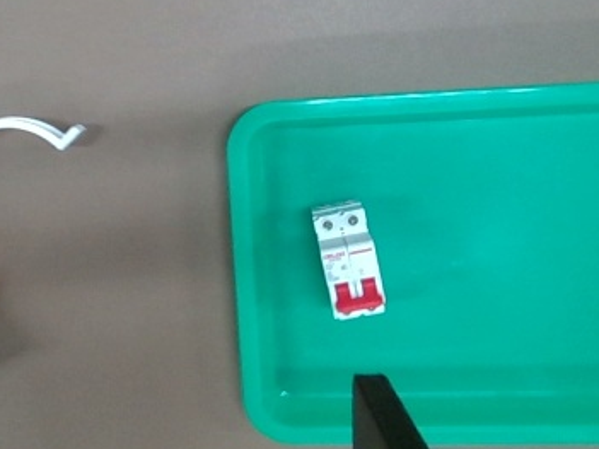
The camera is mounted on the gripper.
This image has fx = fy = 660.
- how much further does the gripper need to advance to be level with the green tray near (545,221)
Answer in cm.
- 31.3 centimeters
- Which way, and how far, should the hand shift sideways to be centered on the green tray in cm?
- 26.5 centimeters to the right
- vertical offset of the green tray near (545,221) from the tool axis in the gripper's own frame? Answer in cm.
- 3.1 centimeters down
